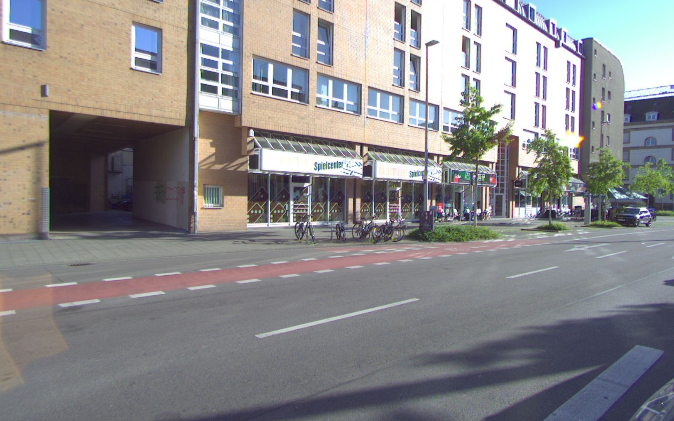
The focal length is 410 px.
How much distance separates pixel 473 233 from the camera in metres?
19.6

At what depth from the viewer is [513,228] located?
2590cm

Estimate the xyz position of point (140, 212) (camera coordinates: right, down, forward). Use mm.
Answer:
(-10761, 122, 22205)

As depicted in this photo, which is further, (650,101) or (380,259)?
(650,101)

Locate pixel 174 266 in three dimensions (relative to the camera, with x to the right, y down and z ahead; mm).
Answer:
(-3911, 1291, 9786)

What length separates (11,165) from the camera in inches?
514

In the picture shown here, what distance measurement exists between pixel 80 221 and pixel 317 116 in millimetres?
12549

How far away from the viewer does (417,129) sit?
27.2m

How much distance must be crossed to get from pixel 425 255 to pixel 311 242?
482cm

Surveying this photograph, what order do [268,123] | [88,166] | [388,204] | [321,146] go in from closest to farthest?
[268,123], [321,146], [388,204], [88,166]

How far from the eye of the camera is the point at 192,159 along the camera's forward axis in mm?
17164

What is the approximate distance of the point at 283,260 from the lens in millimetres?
10923

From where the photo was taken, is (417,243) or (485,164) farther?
(485,164)

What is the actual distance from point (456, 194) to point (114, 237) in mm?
28835

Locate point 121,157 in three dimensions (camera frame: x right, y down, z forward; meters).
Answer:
(-19.10, -4.47, 35.82)

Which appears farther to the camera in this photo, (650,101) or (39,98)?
(650,101)

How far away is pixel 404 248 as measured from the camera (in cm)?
1441

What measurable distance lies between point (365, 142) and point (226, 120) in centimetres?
866

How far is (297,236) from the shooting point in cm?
1740

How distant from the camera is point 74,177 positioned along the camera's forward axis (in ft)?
92.4

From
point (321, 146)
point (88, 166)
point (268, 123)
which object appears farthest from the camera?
point (88, 166)

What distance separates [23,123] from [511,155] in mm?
35940

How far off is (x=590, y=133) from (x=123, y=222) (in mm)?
48895
